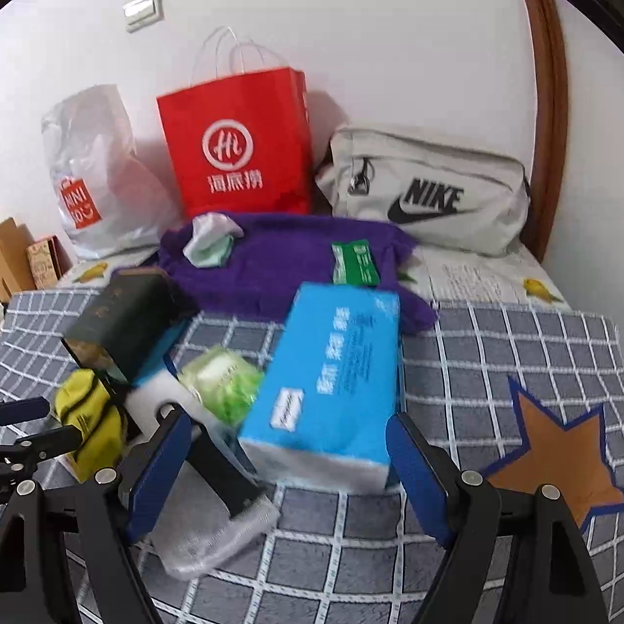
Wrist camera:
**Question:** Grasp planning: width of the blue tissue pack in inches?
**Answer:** 3.3 in

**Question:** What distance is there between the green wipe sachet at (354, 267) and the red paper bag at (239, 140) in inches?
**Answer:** 10.7 in

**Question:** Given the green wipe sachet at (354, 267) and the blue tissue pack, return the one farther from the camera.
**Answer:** the green wipe sachet

